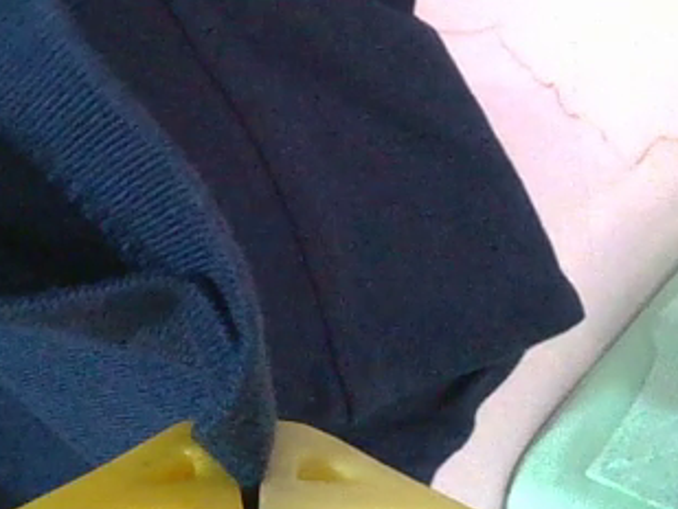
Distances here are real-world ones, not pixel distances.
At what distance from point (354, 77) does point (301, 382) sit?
85 mm

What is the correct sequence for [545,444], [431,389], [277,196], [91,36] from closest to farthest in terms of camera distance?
[91,36] < [277,196] < [431,389] < [545,444]

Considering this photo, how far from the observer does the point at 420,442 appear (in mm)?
279

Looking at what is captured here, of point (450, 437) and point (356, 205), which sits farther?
point (450, 437)

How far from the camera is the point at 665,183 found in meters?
0.374

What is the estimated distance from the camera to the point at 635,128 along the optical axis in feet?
1.167

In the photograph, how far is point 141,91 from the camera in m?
0.200

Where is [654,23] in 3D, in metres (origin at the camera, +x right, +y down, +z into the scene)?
(0.127, -0.094, 0.356)

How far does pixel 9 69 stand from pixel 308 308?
0.111 metres

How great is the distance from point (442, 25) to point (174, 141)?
0.372 ft

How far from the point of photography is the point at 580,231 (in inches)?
13.39

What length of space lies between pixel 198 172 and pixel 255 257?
0.028m

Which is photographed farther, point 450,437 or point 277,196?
point 450,437

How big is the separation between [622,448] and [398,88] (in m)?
0.152

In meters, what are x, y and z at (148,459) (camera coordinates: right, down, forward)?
(-0.018, 0.019, 0.083)

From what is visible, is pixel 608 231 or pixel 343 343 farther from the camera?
pixel 608 231

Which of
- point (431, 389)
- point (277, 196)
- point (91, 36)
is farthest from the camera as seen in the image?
point (431, 389)

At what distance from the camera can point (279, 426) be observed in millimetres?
94

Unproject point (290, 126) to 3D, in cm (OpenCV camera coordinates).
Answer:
(-1.3, -3.4, 22.8)

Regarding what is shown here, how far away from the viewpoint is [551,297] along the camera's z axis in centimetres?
27.5

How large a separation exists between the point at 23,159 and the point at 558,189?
22.2cm

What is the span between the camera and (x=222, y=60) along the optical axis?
214 millimetres

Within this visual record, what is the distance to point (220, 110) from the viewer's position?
0.705 feet
